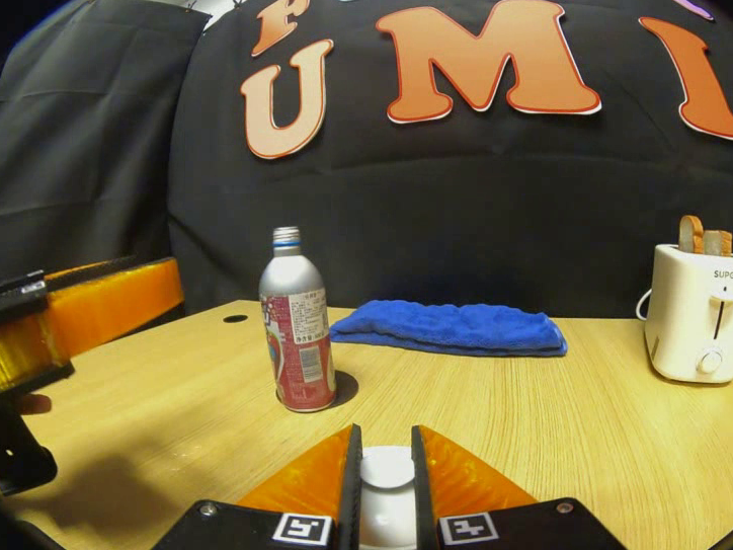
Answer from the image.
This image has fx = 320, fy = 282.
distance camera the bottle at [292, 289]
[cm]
Close to 28.0 cm.
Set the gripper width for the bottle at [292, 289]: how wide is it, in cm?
Close to 6.1 cm.
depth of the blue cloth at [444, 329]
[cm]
The camera is 48.5 cm from the blue cloth at [444, 329].
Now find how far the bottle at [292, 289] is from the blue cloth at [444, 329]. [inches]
My estimate is 11.0 in.
